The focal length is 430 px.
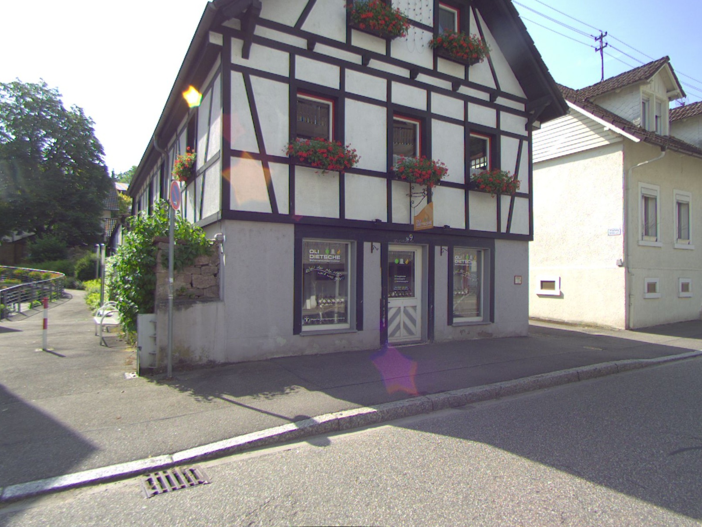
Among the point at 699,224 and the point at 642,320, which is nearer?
the point at 642,320

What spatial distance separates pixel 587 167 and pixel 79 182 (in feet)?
127

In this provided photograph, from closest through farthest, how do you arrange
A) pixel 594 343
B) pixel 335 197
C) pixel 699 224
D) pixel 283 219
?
pixel 283 219 → pixel 335 197 → pixel 594 343 → pixel 699 224

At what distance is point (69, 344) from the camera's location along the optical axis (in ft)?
29.3

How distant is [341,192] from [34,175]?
3758 centimetres

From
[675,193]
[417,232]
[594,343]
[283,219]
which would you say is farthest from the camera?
[675,193]

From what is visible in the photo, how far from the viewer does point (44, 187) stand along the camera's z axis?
34.8m

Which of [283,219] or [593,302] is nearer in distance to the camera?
[283,219]

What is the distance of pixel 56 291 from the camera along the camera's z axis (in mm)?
22779

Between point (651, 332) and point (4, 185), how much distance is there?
1770 inches

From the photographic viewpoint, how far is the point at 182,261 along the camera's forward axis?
23.2 ft

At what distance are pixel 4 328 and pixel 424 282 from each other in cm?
1118

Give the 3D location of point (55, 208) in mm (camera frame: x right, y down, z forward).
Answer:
(-23555, -4191, 33841)

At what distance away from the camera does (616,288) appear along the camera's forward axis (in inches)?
501

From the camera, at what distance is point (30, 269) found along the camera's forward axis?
84.1 feet

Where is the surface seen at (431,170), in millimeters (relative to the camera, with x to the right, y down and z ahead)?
(1618, -1816, 8810)

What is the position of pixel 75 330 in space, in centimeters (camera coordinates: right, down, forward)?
(-732, 169, 1124)

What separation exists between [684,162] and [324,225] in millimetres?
13740

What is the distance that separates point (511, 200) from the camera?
10.7 metres

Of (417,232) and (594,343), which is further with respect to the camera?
(594,343)

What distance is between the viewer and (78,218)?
111 feet

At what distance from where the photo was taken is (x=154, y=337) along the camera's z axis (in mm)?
6558

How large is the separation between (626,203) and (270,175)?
1086 cm
